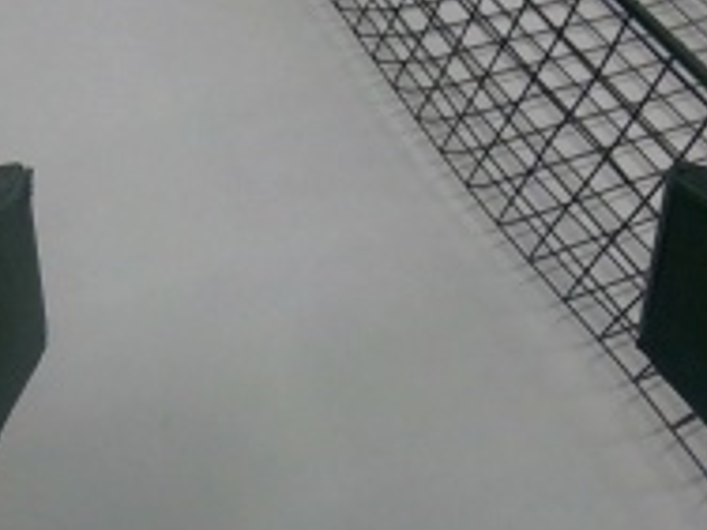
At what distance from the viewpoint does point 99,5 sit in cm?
25.0

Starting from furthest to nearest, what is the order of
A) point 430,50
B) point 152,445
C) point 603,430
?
1. point 430,50
2. point 603,430
3. point 152,445

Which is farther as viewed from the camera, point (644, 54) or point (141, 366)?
point (644, 54)

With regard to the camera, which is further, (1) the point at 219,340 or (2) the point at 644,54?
(2) the point at 644,54

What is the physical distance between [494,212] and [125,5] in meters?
0.132

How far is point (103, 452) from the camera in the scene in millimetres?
167

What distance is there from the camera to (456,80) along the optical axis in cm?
25.8

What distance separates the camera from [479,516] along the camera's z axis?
17.7 centimetres

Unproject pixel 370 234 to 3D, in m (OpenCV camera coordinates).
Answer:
(0.004, -0.008, 0.216)

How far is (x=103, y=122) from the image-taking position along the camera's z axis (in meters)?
0.221

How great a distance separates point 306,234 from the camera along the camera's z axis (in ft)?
0.695

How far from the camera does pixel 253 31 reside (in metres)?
0.256

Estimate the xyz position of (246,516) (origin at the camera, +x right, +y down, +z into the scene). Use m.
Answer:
(-0.022, 0.051, 0.166)

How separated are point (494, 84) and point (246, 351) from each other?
5.05 inches

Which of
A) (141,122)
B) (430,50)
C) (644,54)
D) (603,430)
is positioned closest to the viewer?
(603,430)

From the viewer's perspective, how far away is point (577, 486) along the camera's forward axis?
0.186 meters

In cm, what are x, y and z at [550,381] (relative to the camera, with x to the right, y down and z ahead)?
(4.7, 2.8, 20.1)

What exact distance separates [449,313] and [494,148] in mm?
64

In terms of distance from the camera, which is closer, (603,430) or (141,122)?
(603,430)

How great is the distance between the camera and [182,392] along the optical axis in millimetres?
179

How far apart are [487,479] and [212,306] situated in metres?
0.074

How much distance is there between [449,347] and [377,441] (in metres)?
0.032

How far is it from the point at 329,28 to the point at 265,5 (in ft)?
0.074
